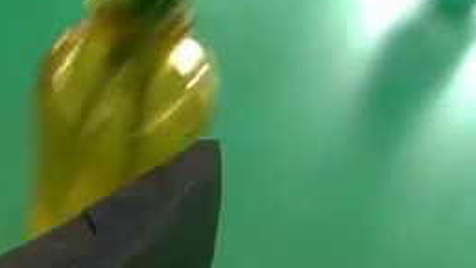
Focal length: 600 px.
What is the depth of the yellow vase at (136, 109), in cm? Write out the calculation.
True size ≈ 5.7 cm
Opposite edges: (37, 101), (206, 115)
Size in the image = √((206 − 37)² + (115 − 101)²) = 170 px
Depth = focal length × true size / size in the image = 600 × 5.7 / 170 = 20.1 cm
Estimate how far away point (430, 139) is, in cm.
39.5
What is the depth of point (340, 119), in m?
0.381
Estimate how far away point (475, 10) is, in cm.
54.3
